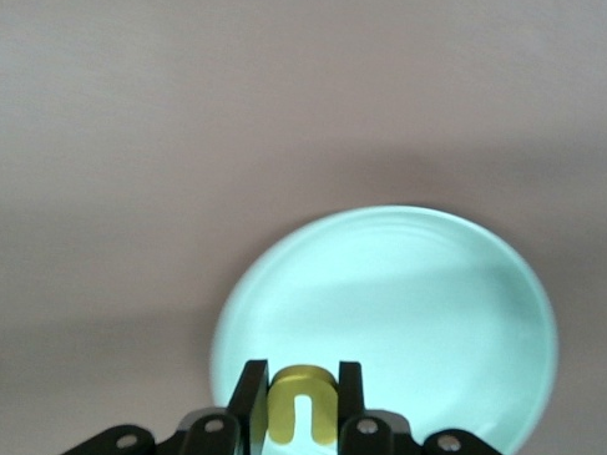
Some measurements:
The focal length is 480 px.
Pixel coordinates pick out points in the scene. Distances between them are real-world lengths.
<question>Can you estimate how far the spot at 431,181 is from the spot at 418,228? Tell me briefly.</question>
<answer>Roughly 30 mm in a straight line.</answer>
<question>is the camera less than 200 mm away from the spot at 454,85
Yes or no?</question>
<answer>No</answer>
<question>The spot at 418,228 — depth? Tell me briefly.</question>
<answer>273 mm.</answer>
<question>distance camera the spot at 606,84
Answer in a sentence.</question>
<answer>It's roughly 263 mm from the lens.</answer>
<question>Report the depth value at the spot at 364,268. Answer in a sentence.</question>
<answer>That's 284 mm.</answer>
